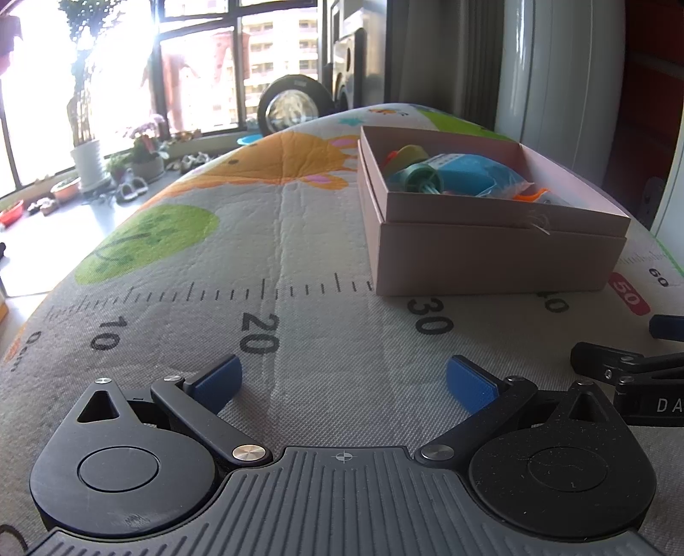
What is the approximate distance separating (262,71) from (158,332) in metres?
2.58

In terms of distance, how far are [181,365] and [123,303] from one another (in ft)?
0.27

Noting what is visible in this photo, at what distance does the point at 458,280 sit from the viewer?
7.70 inches

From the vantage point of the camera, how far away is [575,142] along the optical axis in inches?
20.99

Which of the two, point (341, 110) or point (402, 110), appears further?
point (341, 110)

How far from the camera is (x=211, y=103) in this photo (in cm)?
215.9

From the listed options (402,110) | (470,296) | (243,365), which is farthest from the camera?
(402,110)

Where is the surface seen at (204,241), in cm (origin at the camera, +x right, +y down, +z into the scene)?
(-12.0, -3.6, 25.4)

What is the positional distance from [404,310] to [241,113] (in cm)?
257.6

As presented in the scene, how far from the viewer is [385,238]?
0.18 meters

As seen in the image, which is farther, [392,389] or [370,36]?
[370,36]

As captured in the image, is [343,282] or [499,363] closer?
[499,363]

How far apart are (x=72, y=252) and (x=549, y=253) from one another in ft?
6.41

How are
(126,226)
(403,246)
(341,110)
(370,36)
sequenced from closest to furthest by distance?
(403,246) < (126,226) < (370,36) < (341,110)

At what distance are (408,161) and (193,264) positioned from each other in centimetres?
21.8

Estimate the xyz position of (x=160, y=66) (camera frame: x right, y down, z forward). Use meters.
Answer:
(-1.490, -1.756, 1.824)

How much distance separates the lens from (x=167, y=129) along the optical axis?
2.13m

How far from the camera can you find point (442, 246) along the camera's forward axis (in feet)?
0.59

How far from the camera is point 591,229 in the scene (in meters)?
0.17

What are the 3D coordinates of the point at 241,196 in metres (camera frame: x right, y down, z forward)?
(-0.112, -0.094, 0.327)

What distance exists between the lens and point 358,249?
246mm

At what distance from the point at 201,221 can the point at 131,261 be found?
81mm

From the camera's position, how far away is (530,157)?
30.1cm
